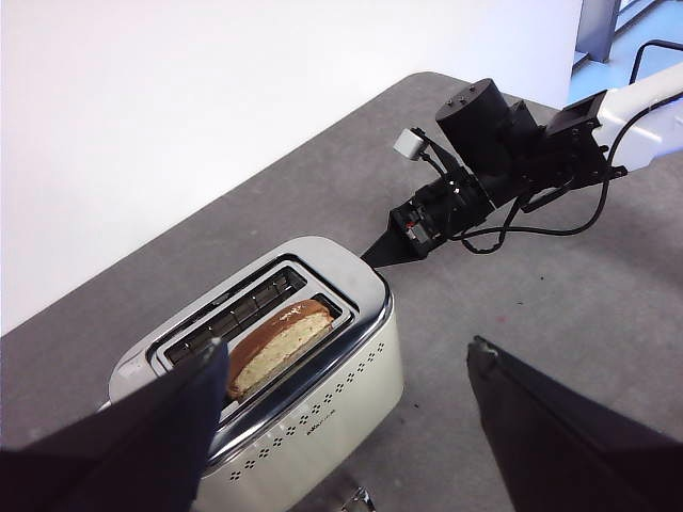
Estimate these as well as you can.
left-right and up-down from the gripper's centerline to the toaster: Left: 6 cm / down: 21 cm.
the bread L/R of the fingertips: Left.
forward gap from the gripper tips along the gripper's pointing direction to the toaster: 21 cm.
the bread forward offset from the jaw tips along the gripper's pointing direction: 25 cm.
